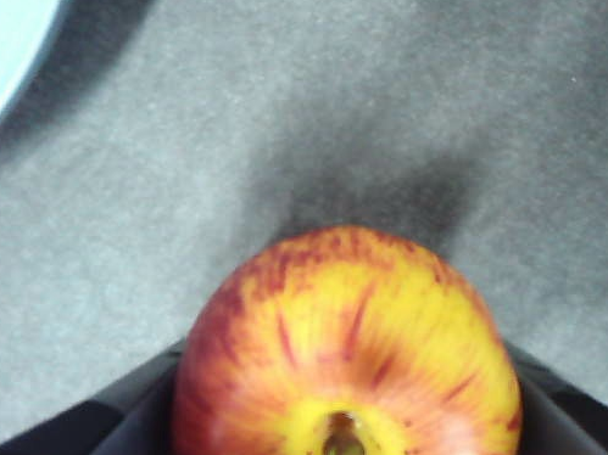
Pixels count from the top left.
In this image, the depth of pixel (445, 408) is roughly 86 mm.
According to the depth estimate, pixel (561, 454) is 90 mm from the camera.
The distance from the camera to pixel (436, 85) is 137 mm.
